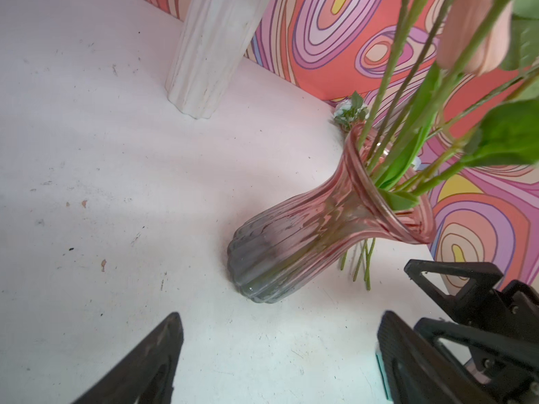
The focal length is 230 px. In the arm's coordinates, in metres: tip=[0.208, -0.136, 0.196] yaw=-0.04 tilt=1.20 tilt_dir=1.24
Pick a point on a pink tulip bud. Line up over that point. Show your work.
Pink tulip bud: pixel (489, 60)
Going straight down, the gripper lands at: (160, 356)
Gap right in the image ≈ 0.066 m
Gap up in the image ≈ 0.117 m
Image right, in the arm's axes = (cos(yaw), sin(yaw)) = (cos(-0.04), sin(-0.04)) = (0.999, -0.040)
Image up, in the arm's axes = (-sin(yaw), cos(yaw)) = (0.040, 0.999)
Move = gap right × image right + gap up × image up = 0.066 × (0.999, -0.040) + 0.117 × (0.040, 0.999) = (0.071, 0.114) m
New position = tip + move = (0.208, -0.136) + (0.071, 0.114) = (0.279, -0.022) m
Distance to move = √(0.071² + 0.114²) = 0.134 m
Lined up before the move (within 0.02 m)? 0.134 ≥ 0.02, so no
